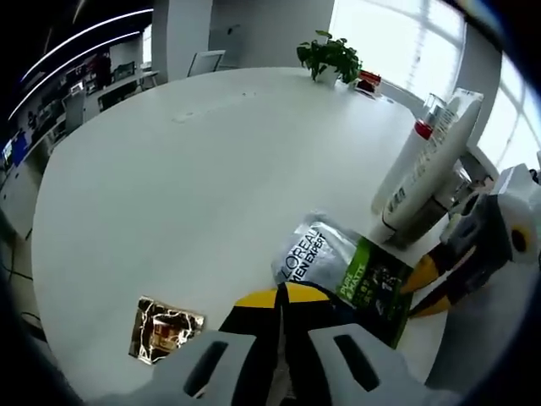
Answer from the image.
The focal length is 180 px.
Tell me the distance between the camera and pixel (334, 263).
A: 21.6 cm
B: 30.5 cm
C: 15.3 cm

C

Find the real distance, not the image one, between pixel (214, 168) and pixel (238, 293).
A: 8.7 cm
B: 4.7 cm
C: 16.2 cm

C

I'd like to know how much farther pixel (376, 102) is than pixel (238, 293) from where the camera is.
A: 66.3 cm
B: 41.3 cm

A

What's the distance to pixel (214, 168) from the camera position?
A: 12.5 cm
B: 22.7 cm

B

Give me the range from the camera to pixel (349, 251).
A: 39.3 cm
B: 16.2 cm
C: 25.2 cm

B

